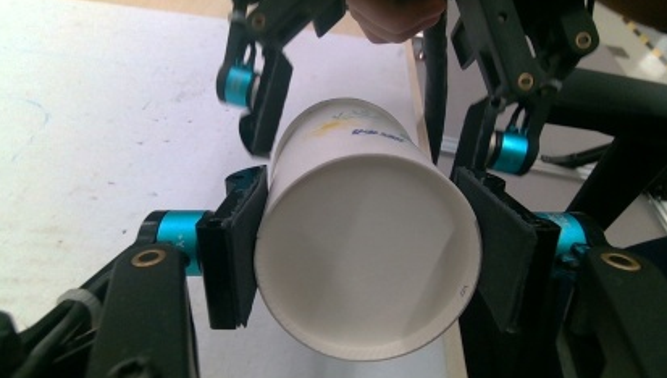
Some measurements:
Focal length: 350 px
Q1. How far is the cup at 367,262 from where the picture was taken? Spell it out.
A1. eight centimetres

Q2. depth of the spot at pixel 168,176
Spell it out.
A2. twenty-five centimetres

Q3. Find the distance between the spot at pixel 524,142 and the camera. Spell it out.
A3. twelve centimetres

Q4. For my depth test, please say which of the spot at pixel 310,13 and the spot at pixel 328,278 is the farther object.
A4. the spot at pixel 310,13

Q5. Camera distance of the spot at pixel 238,141? Spell it out.
A5. twenty-eight centimetres

